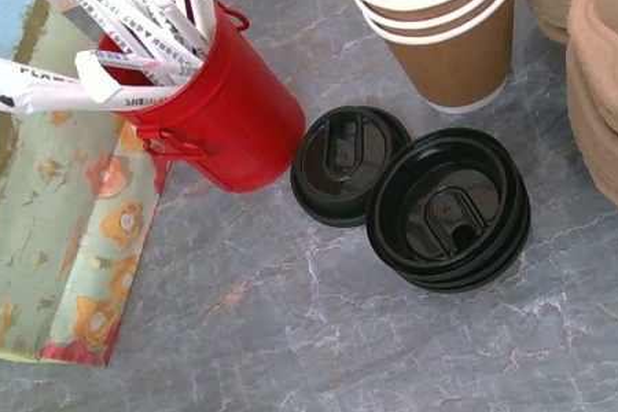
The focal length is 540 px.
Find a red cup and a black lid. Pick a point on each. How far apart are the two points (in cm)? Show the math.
Red cup: pixel (232, 122), depth ≈ 33.7 cm
Black lid: pixel (345, 153), depth ≈ 36.5 cm
Difference across the image ≈ 7.2 cm
Depth difference = 36.5 - 33.7 = 2.8 cm
Straight-line distance = sqrt(difference across the image^2 + depth difference^2) = sqrt(7.2^2 + 2.8^2) = 7.7 cm
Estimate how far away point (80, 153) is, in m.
0.364
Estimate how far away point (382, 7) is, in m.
0.262
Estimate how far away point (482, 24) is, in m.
0.275
